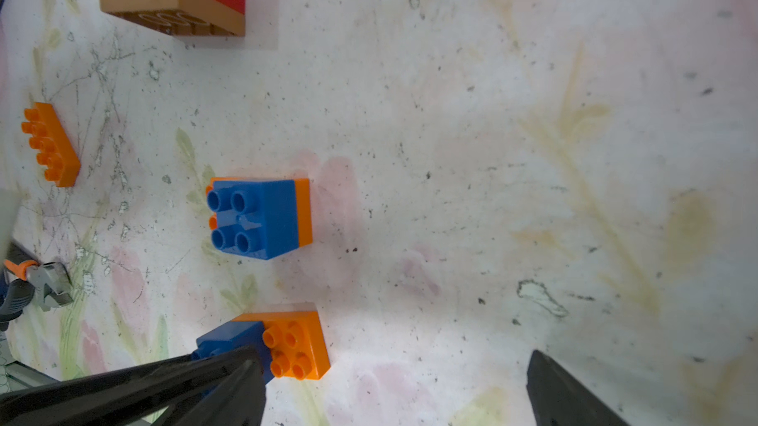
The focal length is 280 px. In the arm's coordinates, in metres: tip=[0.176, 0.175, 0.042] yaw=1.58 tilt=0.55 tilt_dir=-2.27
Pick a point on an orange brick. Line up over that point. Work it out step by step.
Orange brick: pixel (294, 335)
Spot straight below the gripper: (427, 327)
Error right in the image ≈ -0.067 m
Error up in the image ≈ -0.013 m
Image right, in the arm's axes = (cos(yaw), sin(yaw)) = (cos(1.58), sin(1.58)) = (-0.009, 1.000)
Image up, in the arm's axes = (-sin(yaw), cos(yaw)) = (-1.000, -0.009)
Move = error right × image right + error up × image up = -0.067 × (-0.009, 1.000) + (-0.013) × (-1.000, -0.009) = (0.014, -0.067) m
New position = tip + move = (0.176, 0.175) + (0.014, -0.067) = (0.190, 0.108) m
Length of the move = √(0.014² + (-0.067)²) = 0.068 m
Lined up already (within 0.02 m)? 0.068 ≥ 0.02, so no
